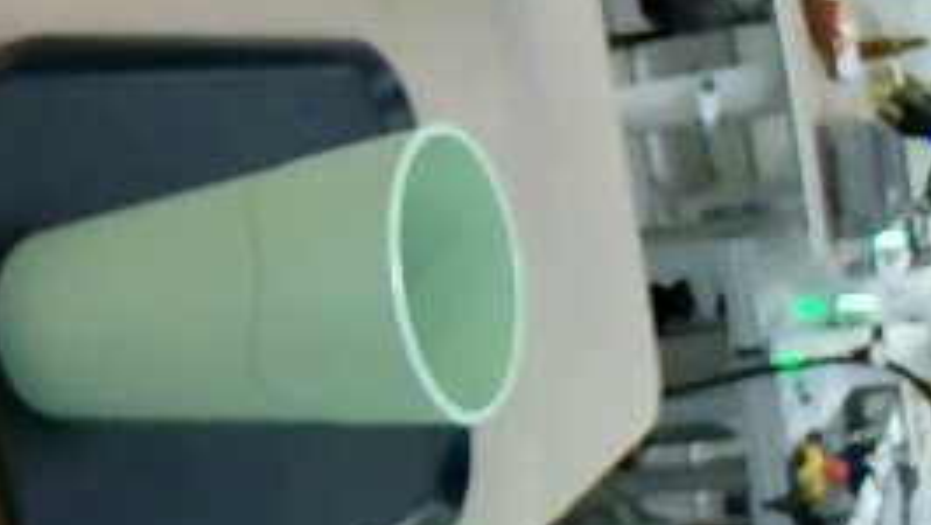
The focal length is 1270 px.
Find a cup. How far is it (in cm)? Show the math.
Pixel: (257, 323)
Edges: (260, 173), (260, 421)
Span in the image = 421 - 173 = 248 px
Physical span ~ 7.3 cm
Depth = focal length * physical span / span in the image = 1270 * 7.3 / 248 = 37.4 cm
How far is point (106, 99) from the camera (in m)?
0.48
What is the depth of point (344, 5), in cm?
65.8
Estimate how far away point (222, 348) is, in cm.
36.0
